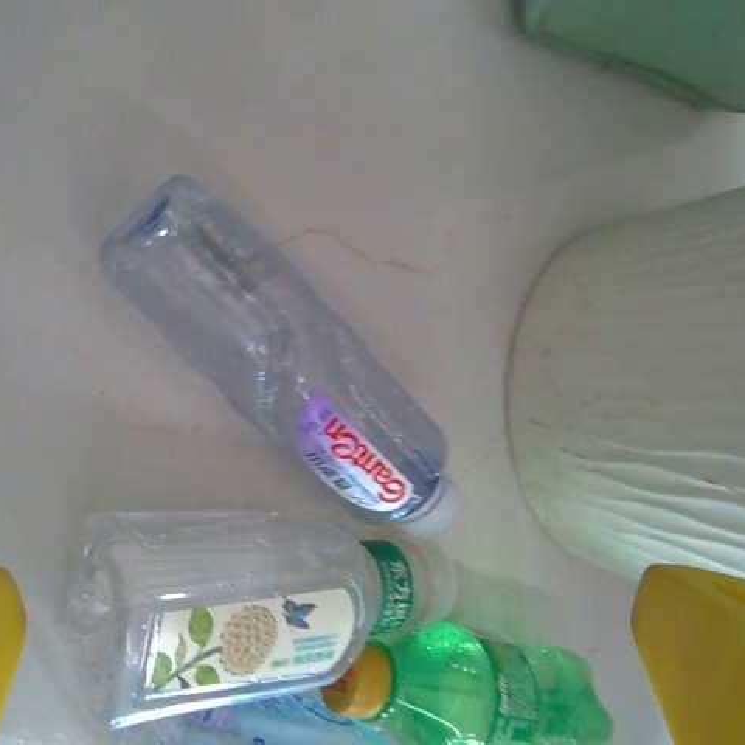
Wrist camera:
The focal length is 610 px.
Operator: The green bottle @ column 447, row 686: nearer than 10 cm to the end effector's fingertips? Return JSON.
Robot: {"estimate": false}
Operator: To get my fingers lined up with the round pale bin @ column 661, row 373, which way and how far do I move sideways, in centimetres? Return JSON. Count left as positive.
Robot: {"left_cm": -15}
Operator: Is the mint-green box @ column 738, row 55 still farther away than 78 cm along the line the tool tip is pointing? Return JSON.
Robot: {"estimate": false}
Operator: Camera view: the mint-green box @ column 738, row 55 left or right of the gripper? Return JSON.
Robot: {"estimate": "right"}
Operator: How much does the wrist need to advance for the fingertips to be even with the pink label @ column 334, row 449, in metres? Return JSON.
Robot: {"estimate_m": 0.13}
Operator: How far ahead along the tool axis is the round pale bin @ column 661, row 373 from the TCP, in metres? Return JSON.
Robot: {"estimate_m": 0.17}
